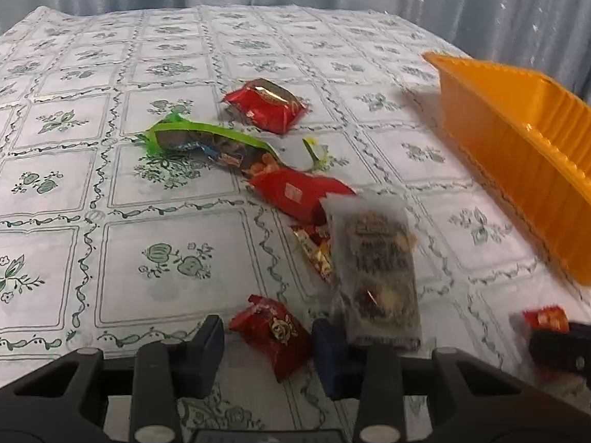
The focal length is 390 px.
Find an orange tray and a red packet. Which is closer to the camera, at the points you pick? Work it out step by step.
Orange tray: pixel (573, 207), depth ≈ 19.0 cm
Red packet: pixel (265, 325), depth ≈ 16.1 cm
Depths: 16.1 < 19.0
Closer: red packet
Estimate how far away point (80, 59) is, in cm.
40.1
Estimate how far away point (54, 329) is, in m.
0.16
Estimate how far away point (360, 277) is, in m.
0.17
